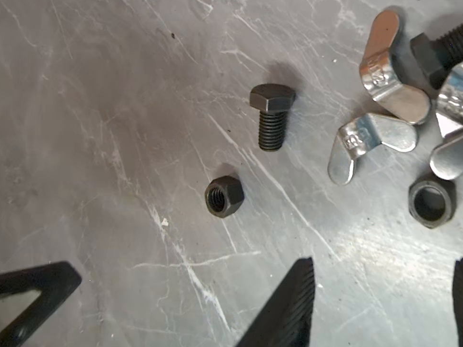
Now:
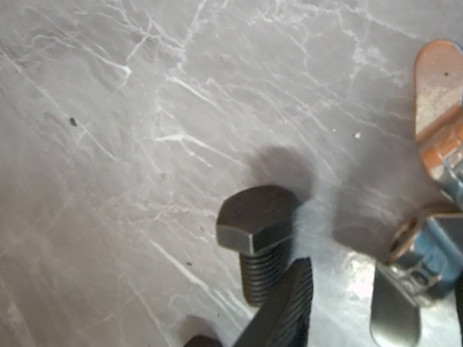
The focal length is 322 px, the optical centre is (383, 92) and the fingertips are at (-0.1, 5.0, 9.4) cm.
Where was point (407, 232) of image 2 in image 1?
[353, 118]
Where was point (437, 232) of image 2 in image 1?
[369, 120]
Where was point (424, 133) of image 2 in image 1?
[365, 60]
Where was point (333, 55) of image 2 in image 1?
[328, 12]
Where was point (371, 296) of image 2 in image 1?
[329, 156]
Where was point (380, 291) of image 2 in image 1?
[332, 149]
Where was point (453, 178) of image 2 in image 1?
[373, 86]
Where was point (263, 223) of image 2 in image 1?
[275, 95]
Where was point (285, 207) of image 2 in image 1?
[288, 94]
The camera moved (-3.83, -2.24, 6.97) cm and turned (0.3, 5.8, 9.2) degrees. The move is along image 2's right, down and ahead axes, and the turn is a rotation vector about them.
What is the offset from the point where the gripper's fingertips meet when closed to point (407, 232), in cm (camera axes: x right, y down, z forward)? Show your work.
Match in image 1: (353, 118)
Lens distortion: small
Without the rotation = (353, 118) rotated by (-0.3, -5.8, -9.2) degrees = (325, 127)
Shift in y = 127 - 232 = -105 px
Pixels from centre = 127 - 92 = 35 px
Depth = (focal length * move down - pixels from centre * move ahead) / shift = (322 * (-2.24) - 35 * 6.97) / (-105) = (-721.28 - 243.95) / (-105) = -965.23 / (-105) = 9.2 cm
Right of the camera ~ 0.7 cm
Down from the camera ~ 3.7 cm
Offset = (right, down, depth) - fingertips = (0.7, 3.7, 9.2) - (-0.1, 5.0, 9.4) = (0.8, -1.3, -0.2) cm
Would closing now pinch that exact spot? maybe
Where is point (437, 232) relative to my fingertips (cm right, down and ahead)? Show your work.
Match in image 1: (369, 120)
Lens distortion: small
Without the rotation = (369, 120) rotated by (-0.3, -5.8, -9.2) degrees = (341, 126)
Shift in y = 126 - 232 = -106 px
Pixels from centre = 126 - 92 = 34 px
Depth = (focal length * move down - pixels from centre * move ahead) / shift = (322 * (-2.24) - 34 * 6.97) / (-106) = (-721.28 - 236.98) / (-106) = -958.26 / (-106) = 9.0 cm
Right of the camera ~ 1.5 cm
Down from the camera ~ 3.7 cm
Offset = (right, down, depth) - fingertips = (1.5, 3.7, 9.0) - (-0.1, 5.0, 9.4) = (1.6, -1.3, -0.4) cm
Would closing now pinch that exact spot? maybe
